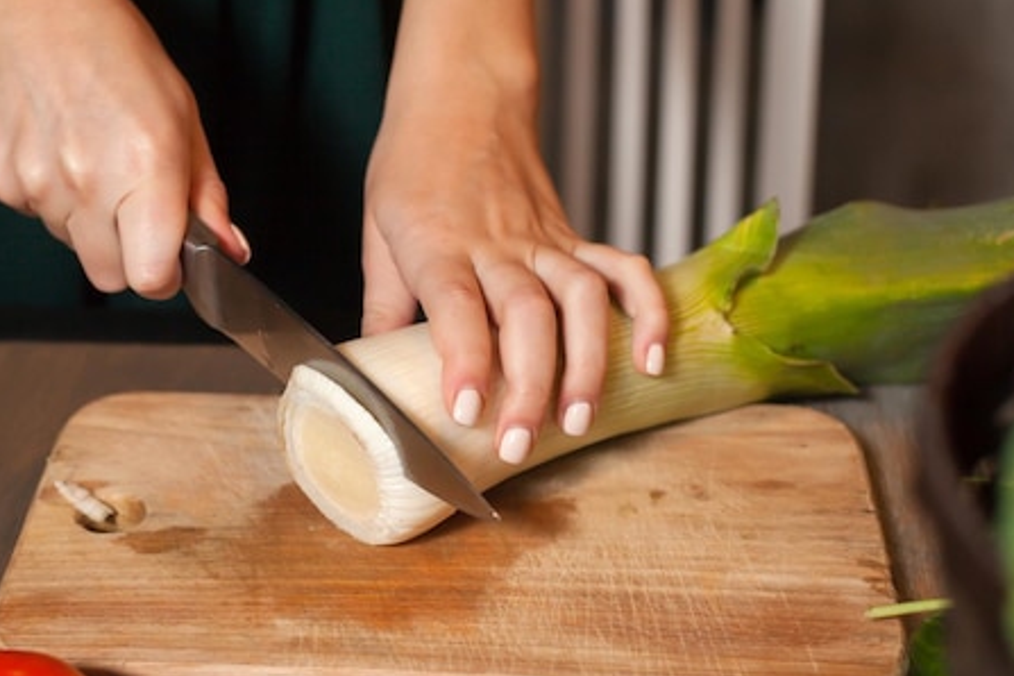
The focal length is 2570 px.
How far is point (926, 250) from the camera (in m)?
1.01
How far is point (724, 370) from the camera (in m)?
0.99
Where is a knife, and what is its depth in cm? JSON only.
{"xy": [314, 350], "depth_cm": 93.7}
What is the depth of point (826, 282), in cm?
100.2
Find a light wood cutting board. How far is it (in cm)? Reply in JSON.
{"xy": [466, 597], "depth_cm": 89.8}
